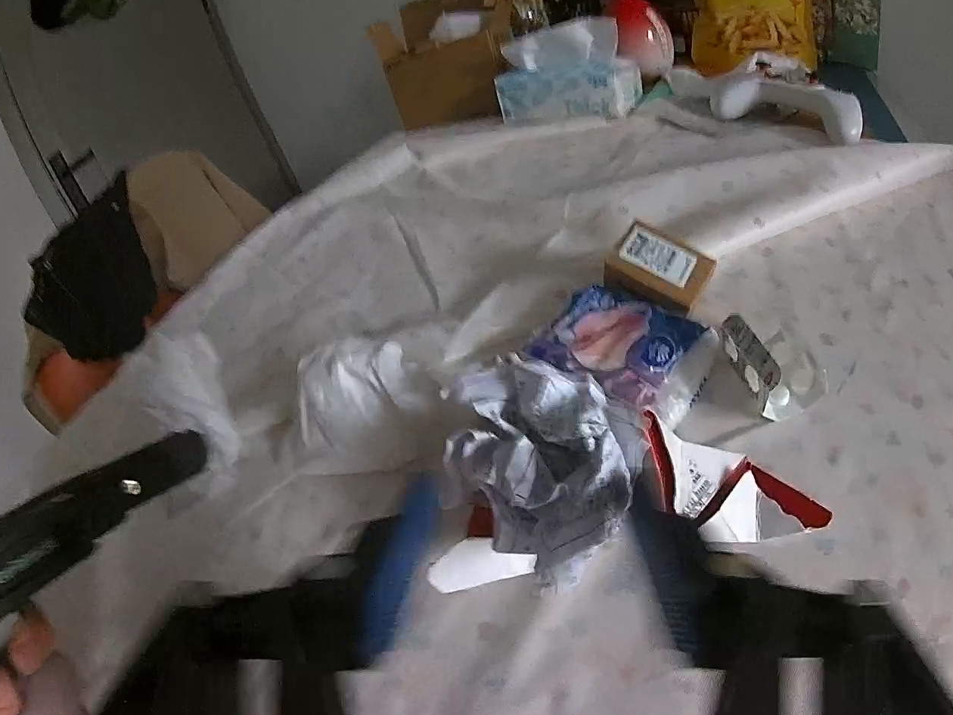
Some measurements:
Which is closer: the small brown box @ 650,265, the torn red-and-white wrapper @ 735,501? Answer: I'd say the torn red-and-white wrapper.
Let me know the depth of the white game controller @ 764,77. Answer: The camera is 0.345 metres from the white game controller @ 764,77.
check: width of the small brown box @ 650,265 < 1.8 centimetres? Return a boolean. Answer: false
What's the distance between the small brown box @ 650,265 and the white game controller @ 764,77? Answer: About 0.318 metres.
